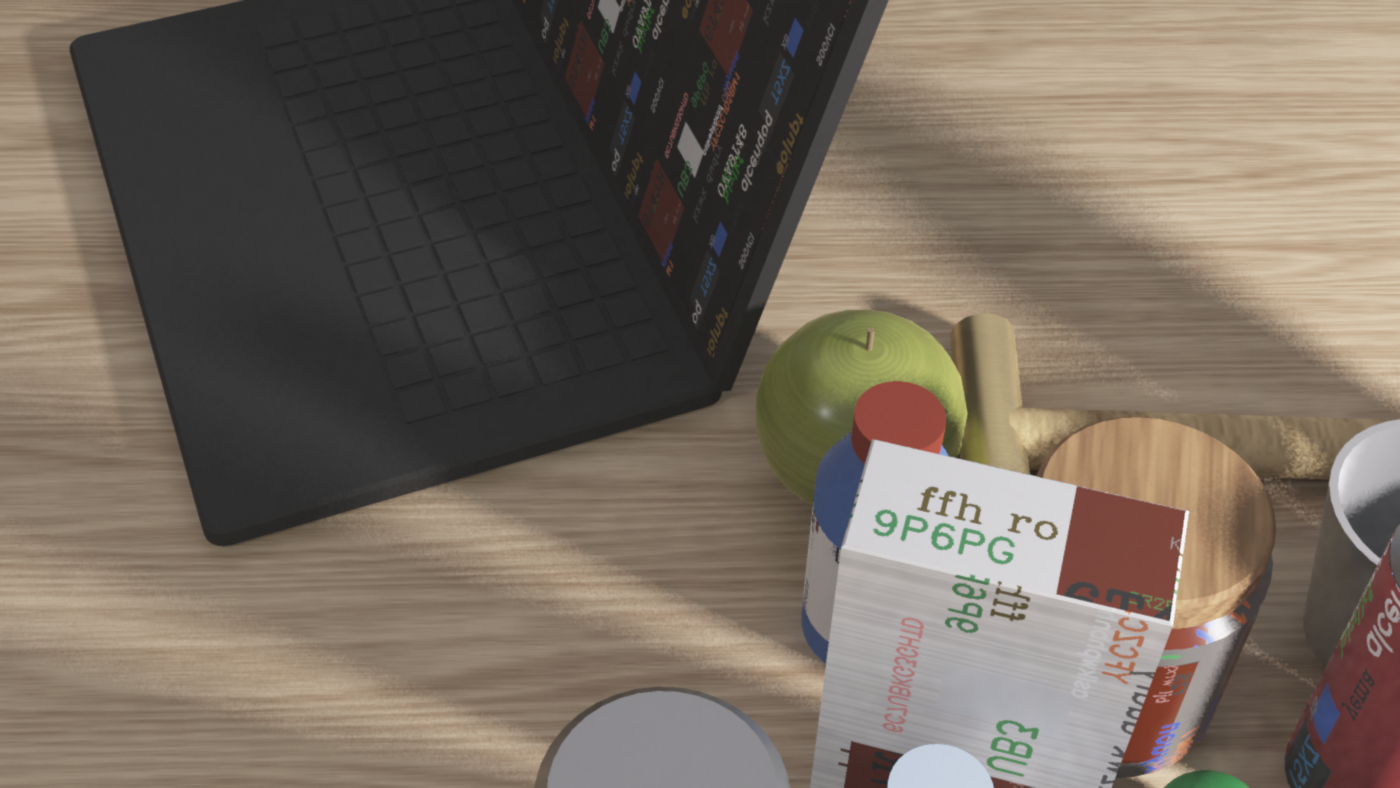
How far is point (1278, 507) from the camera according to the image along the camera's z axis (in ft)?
2.45

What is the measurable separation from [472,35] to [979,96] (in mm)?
245

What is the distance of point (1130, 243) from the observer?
2.761 ft

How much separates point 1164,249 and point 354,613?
15.34 inches

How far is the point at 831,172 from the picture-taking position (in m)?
0.87

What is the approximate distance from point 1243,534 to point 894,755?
0.13 meters

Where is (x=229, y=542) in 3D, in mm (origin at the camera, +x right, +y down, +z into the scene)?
(-180, 57, 721)

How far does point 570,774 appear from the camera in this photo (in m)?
0.54

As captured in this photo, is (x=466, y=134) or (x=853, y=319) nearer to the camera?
(x=853, y=319)

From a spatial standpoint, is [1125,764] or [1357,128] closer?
[1125,764]

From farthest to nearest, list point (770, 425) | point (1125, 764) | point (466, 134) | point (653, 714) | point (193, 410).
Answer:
point (466, 134) → point (193, 410) → point (770, 425) → point (1125, 764) → point (653, 714)

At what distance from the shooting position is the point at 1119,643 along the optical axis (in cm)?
51.5

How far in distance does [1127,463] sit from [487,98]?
1.263ft

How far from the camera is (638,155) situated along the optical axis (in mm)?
811

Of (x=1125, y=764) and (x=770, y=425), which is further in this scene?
(x=770, y=425)

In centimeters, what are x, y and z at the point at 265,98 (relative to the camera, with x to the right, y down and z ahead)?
(-20.1, -13.7, 87.5)

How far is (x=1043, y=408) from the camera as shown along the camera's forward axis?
74.8 centimetres

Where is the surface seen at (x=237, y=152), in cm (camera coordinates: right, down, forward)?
(-20.8, -10.9, 85.1)

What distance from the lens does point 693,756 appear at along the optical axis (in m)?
0.55

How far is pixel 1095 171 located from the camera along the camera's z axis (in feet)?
2.86

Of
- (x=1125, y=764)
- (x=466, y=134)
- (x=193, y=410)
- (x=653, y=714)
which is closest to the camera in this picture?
(x=653, y=714)

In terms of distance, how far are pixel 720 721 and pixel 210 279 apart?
35.7 centimetres

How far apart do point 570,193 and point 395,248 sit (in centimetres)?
8.2
